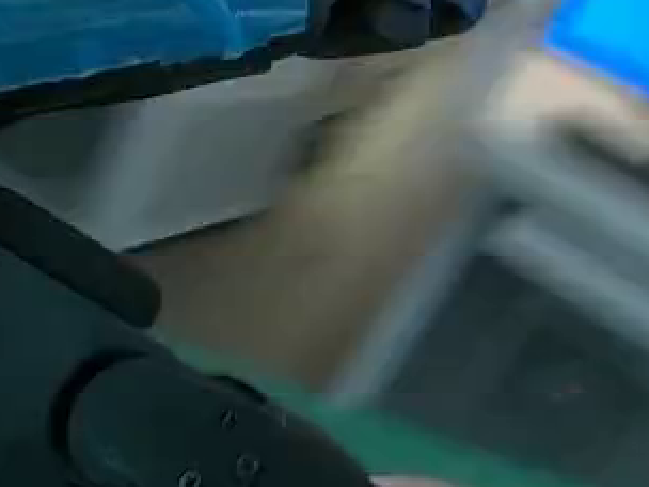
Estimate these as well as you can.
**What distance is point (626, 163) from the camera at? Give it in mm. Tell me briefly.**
Seen from the camera, point (626, 163) lies at a depth of 1156 millimeters.

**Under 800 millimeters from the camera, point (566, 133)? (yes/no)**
no

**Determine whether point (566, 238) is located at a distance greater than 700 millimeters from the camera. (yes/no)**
yes

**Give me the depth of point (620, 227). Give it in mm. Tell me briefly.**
In this image, the depth of point (620, 227) is roughly 1036 millimeters.

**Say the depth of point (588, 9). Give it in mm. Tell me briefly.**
The camera is separated from point (588, 9) by 1118 millimeters.

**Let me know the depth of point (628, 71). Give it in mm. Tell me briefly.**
Seen from the camera, point (628, 71) lies at a depth of 1128 millimeters.

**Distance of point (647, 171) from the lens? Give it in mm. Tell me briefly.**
Point (647, 171) has a depth from the camera of 1160 millimeters.

